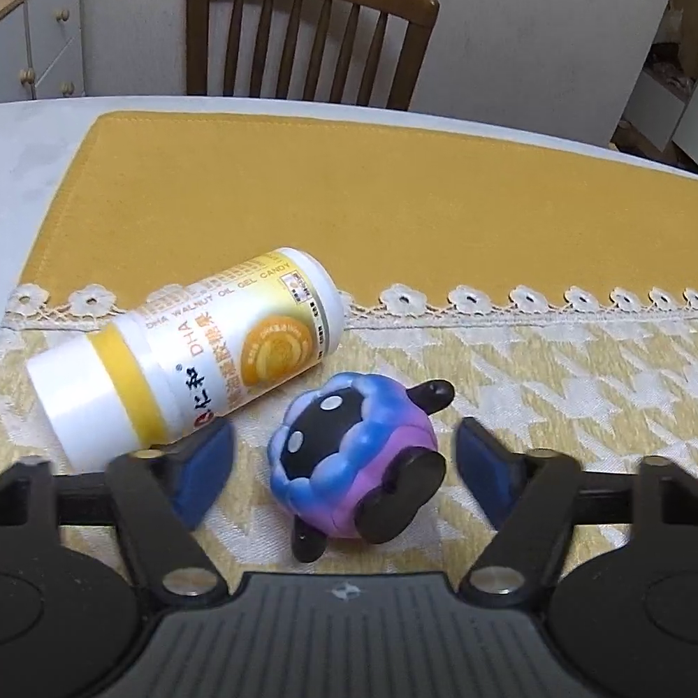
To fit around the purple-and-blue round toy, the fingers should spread 5.0 centimeters.
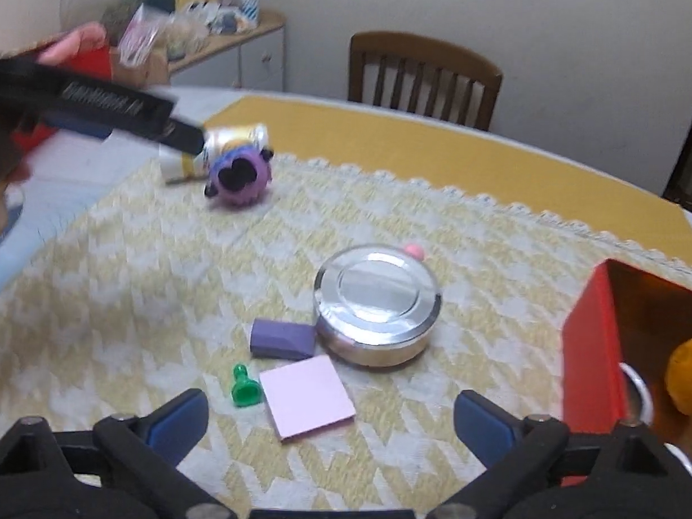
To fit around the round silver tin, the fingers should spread 7.3 centimeters.
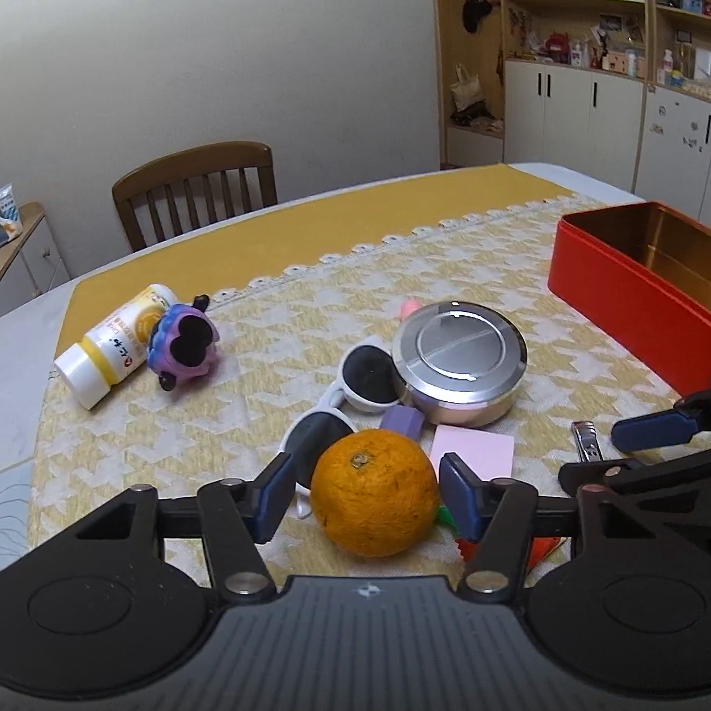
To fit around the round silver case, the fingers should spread 7.2 centimeters.
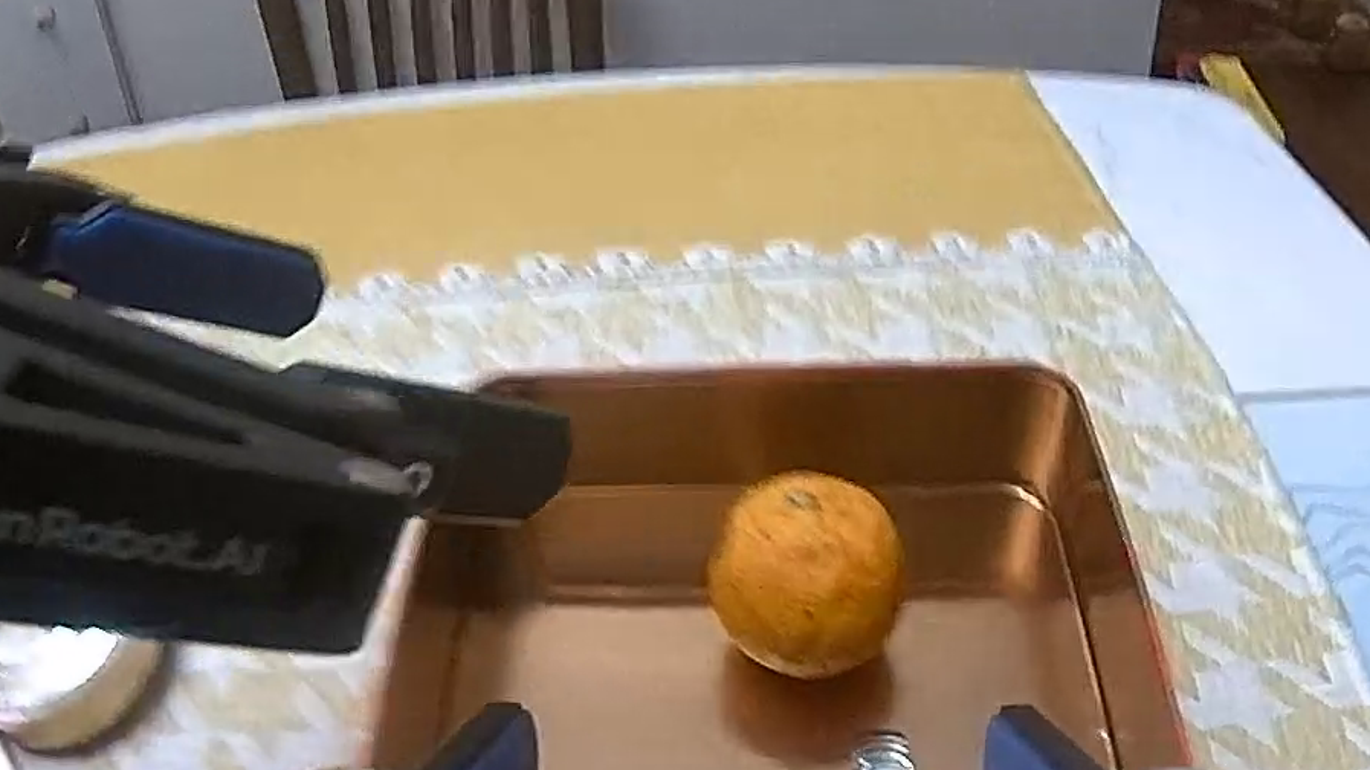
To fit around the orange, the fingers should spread 5.0 centimeters.
